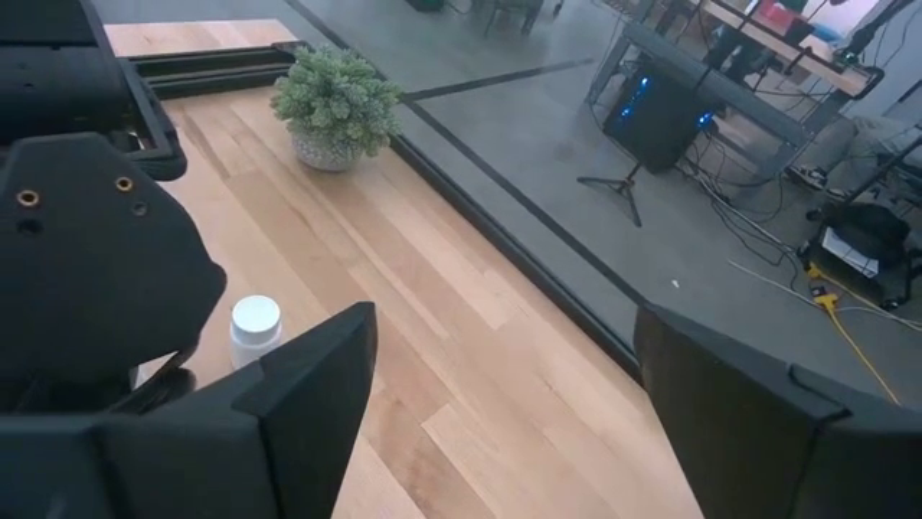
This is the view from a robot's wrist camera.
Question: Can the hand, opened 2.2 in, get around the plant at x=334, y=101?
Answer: no

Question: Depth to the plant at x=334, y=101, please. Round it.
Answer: ~52 cm

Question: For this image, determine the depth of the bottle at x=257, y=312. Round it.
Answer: ~38 cm

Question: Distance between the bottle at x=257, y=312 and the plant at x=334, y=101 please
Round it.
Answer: ~26 cm

